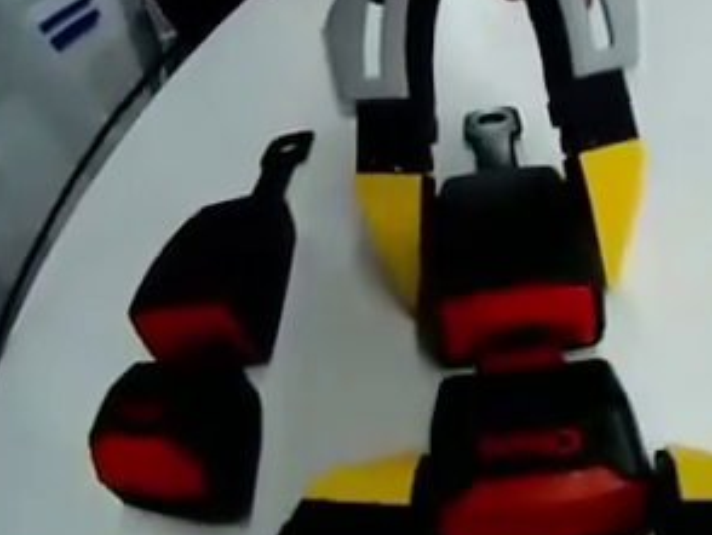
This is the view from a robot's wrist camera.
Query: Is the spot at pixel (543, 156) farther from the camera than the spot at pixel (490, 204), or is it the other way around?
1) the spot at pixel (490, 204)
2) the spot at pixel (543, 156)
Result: 2
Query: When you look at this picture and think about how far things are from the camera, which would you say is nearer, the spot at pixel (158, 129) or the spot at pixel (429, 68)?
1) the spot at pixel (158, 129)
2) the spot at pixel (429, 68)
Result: 2
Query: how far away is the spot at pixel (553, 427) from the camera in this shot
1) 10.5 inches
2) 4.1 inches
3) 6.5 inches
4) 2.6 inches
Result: 2
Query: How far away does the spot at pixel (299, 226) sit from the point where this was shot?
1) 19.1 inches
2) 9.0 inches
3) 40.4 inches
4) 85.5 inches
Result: 2
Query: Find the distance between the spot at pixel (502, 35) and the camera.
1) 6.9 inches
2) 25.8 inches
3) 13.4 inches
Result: 3
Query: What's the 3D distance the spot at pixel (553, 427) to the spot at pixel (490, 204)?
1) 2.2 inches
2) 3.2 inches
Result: 2
